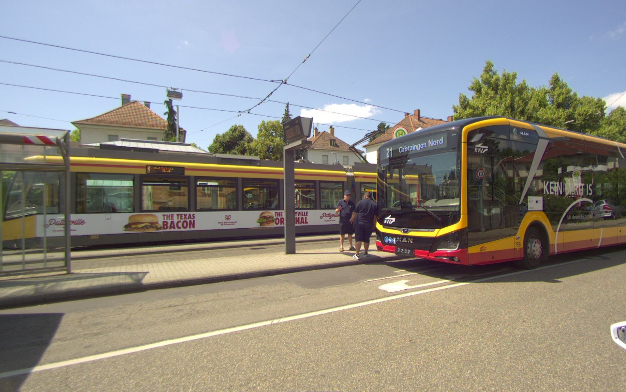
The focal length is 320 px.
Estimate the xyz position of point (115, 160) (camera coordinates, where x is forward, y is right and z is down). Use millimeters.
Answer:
(10705, -6654, -1196)

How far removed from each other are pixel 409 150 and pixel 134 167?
9.09 meters

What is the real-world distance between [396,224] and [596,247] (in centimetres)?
752

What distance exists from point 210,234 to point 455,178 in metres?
9.14

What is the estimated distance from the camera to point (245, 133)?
69.9 m

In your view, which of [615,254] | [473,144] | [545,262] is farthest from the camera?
[615,254]

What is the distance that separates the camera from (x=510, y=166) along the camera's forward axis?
987 cm

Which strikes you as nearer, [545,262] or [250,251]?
[545,262]

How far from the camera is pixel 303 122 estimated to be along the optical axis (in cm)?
793

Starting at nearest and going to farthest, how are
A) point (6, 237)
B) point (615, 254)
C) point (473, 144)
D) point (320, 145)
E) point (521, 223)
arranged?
point (473, 144), point (521, 223), point (615, 254), point (6, 237), point (320, 145)

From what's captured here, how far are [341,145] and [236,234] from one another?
49919mm

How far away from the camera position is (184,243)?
10872 mm

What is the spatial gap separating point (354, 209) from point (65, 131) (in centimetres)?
604

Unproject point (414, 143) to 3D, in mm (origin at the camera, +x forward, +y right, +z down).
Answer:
(7047, 2168, -1156)

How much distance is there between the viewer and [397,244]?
712cm

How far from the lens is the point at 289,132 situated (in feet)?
27.6

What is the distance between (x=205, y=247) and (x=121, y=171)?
3.75 meters

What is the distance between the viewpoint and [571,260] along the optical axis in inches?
318

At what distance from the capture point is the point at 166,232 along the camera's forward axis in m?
11.4

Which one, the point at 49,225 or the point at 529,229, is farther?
the point at 49,225

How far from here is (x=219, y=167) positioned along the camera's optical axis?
1239 cm

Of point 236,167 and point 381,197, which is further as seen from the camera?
point 236,167

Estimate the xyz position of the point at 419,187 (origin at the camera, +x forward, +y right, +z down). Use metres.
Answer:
(8.93, 2.89, -0.29)
